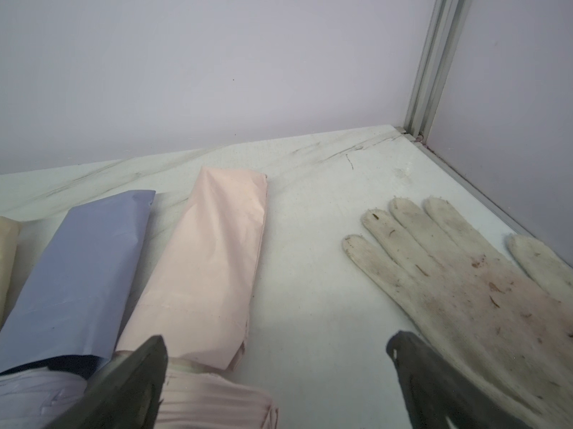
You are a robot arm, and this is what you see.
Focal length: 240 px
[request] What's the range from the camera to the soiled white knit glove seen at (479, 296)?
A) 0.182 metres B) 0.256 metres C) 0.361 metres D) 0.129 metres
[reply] A
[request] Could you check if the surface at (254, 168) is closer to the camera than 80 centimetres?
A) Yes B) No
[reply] A
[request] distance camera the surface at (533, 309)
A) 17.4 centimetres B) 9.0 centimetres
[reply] A
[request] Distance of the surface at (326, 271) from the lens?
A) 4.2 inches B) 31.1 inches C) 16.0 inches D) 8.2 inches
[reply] D
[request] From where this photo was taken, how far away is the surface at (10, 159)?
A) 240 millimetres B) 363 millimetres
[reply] B
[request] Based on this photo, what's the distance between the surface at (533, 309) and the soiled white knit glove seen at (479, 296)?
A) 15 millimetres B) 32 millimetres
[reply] B
